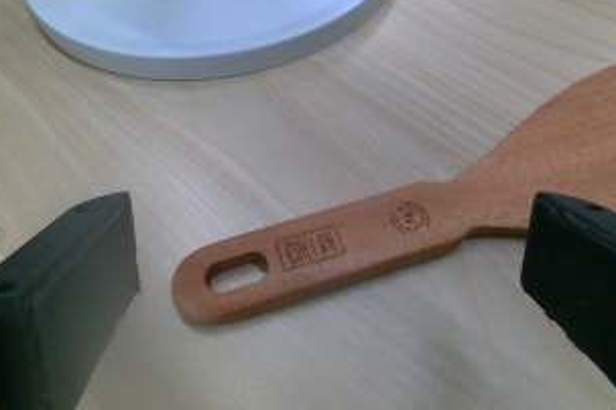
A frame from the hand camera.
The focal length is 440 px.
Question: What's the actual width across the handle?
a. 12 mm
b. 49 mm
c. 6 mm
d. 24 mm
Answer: d. 24 mm

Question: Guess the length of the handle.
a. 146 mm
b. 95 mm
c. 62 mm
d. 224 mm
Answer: b. 95 mm

